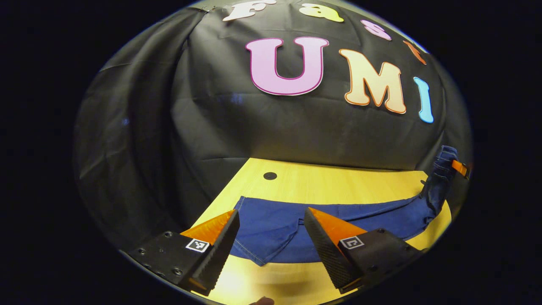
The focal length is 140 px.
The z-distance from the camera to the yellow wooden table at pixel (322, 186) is 452 mm.
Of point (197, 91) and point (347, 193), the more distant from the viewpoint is point (197, 91).
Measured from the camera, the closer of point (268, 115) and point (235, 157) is point (268, 115).
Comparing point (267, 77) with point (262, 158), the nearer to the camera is point (267, 77).
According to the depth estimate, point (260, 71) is 432 mm from the camera.
